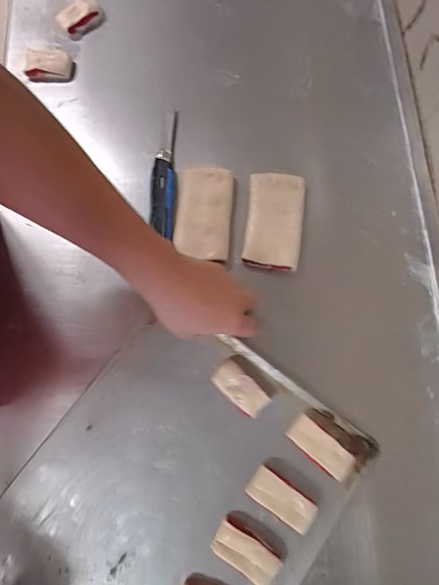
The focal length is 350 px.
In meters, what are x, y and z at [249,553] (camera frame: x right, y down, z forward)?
(0.034, 0.288, 0.389)

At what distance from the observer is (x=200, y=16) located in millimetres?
599

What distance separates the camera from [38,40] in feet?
1.934

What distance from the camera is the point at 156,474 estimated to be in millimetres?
416

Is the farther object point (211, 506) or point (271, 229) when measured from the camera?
point (271, 229)

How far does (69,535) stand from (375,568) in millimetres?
358

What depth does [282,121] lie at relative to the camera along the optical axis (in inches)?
21.80

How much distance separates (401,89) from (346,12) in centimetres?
19.4

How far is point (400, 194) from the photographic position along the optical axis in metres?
0.511

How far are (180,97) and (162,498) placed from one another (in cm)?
57.1

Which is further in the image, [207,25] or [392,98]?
[207,25]

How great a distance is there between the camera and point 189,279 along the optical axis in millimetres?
345

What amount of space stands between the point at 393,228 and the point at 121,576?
555mm

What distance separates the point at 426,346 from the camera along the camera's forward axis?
460 millimetres

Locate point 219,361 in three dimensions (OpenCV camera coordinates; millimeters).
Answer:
(0, 87, 443)

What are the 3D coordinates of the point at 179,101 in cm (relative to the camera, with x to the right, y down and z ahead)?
(-6.3, -30.4, 55.9)

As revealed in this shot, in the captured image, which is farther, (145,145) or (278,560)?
(145,145)

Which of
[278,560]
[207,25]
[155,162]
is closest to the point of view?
[278,560]

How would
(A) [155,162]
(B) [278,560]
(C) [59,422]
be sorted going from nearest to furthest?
(B) [278,560], (C) [59,422], (A) [155,162]

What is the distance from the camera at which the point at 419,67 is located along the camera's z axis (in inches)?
20.32

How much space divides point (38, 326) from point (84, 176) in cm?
24.3

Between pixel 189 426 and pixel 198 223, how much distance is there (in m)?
0.261

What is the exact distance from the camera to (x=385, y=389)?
45.6 cm
